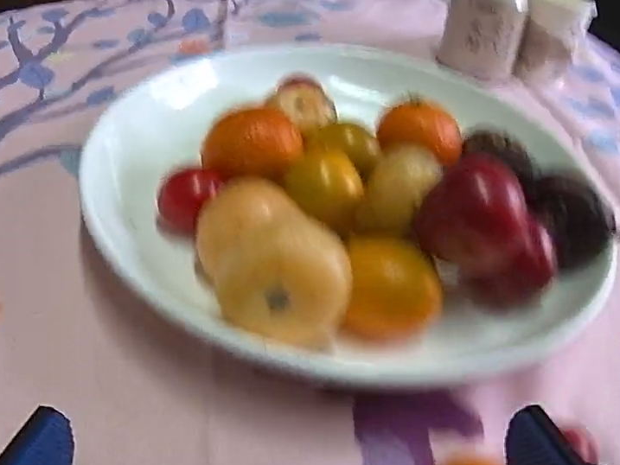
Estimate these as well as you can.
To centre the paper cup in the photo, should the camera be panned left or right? Right
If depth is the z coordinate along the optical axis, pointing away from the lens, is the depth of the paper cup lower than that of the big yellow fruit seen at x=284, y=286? No
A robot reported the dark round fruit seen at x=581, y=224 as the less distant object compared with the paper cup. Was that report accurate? Yes
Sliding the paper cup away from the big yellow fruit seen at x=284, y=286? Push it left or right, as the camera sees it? Right
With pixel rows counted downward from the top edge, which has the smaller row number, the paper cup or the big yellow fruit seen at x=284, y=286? The paper cup
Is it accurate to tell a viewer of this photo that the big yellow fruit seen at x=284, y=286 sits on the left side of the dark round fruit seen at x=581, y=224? Yes
